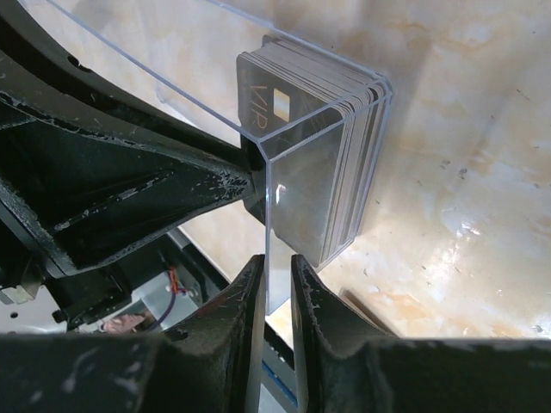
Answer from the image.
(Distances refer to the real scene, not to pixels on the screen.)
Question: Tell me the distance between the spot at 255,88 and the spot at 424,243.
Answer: 96 mm

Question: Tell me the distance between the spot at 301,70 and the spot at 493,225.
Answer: 88 mm

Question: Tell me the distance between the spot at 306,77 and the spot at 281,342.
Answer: 299 mm

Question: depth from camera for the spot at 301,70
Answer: 134 mm

